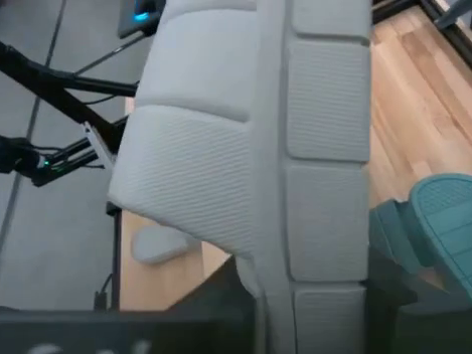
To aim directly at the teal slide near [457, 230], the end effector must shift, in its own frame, down.
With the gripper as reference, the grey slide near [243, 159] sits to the left.
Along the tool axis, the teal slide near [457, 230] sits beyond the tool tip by 22.7 centimeters.
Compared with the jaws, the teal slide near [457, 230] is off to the right.
